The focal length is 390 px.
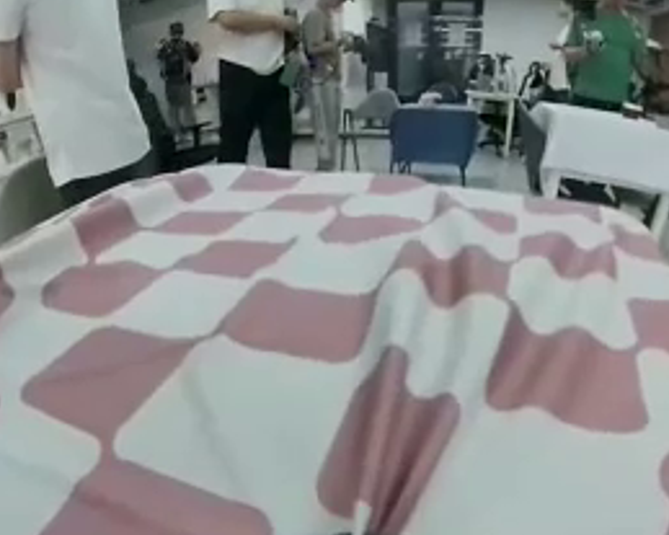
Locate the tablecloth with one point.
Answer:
(386, 326)

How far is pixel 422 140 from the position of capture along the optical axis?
10.235 feet

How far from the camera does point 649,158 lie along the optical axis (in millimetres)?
1294

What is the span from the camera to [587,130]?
4.453ft

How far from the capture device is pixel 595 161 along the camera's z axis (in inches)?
54.82

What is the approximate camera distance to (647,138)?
1269mm
